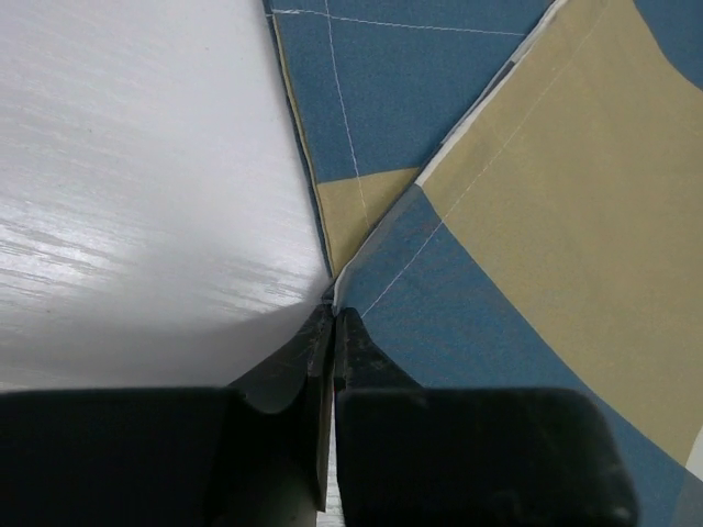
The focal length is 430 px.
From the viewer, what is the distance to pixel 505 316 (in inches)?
7.03

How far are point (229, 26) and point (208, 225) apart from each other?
68 mm

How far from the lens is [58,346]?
108mm

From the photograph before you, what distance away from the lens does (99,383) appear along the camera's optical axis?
0.370 feet

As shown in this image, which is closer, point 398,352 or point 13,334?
point 13,334

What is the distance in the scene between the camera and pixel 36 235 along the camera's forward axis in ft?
0.364

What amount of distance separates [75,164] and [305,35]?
3.37 inches

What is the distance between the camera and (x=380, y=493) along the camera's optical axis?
29 mm

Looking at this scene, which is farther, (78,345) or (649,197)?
(649,197)

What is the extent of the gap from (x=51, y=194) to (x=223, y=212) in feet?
0.148

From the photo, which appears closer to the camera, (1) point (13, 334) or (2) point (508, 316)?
(1) point (13, 334)

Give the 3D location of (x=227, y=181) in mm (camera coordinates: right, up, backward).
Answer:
(-40, 28, -135)

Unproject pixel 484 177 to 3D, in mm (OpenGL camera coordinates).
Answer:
(54, 39, -179)

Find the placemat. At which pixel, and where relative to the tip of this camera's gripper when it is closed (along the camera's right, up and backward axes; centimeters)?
[527, 198], offset (8.2, 4.8, -3.8)

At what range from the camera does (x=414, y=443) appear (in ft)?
0.103

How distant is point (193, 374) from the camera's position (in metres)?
0.125

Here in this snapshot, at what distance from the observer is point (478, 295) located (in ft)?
0.566

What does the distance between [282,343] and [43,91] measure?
0.098 metres
